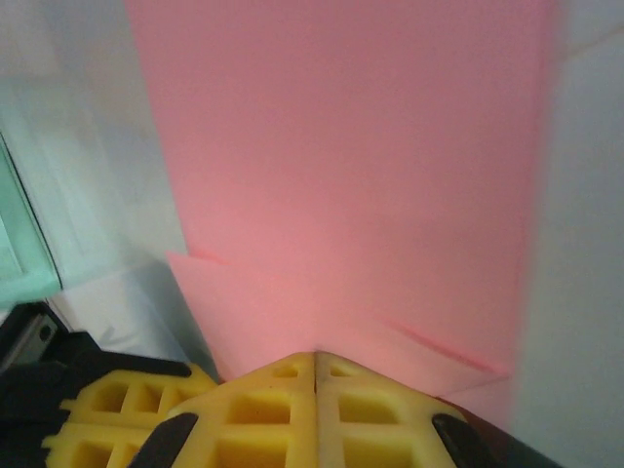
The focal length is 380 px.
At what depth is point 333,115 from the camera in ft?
0.220

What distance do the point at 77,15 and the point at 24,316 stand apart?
4.59 inches

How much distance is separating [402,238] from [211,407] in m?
0.044

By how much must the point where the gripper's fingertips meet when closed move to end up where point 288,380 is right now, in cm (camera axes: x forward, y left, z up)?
(-1.9, 0.6, 0.5)

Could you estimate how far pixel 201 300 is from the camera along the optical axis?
141 millimetres

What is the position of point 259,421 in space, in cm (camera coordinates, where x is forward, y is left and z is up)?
(7.4, 1.0, -3.6)

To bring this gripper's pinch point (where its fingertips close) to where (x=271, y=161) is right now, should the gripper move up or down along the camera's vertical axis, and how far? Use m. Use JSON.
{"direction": "up", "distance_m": 0.050}

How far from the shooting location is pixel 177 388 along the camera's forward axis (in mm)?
133

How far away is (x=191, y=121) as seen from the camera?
104mm

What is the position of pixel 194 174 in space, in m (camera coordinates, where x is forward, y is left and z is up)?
(0.112, 0.034, 0.018)

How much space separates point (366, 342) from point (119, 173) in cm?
13.3

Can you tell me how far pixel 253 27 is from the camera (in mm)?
75

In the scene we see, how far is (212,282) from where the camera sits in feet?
0.419

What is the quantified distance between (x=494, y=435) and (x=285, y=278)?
5.4 centimetres

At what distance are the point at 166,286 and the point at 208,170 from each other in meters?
0.080

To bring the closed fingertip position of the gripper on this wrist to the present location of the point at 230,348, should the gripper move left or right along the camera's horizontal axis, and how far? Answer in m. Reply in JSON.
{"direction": "left", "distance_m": 0.029}

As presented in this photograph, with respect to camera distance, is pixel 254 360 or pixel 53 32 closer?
pixel 254 360

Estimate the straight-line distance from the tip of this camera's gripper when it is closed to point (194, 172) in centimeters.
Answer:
6.5

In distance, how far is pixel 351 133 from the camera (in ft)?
0.216

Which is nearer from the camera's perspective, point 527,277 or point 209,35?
point 527,277

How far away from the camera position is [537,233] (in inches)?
1.93

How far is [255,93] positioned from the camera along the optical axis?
8.0 centimetres

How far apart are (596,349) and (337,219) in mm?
44

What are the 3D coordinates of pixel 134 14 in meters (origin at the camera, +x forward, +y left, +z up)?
(0.108, 0.050, 0.063)

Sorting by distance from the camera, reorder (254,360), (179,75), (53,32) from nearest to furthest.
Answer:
(179,75), (254,360), (53,32)

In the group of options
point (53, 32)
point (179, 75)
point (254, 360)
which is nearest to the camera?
point (179, 75)
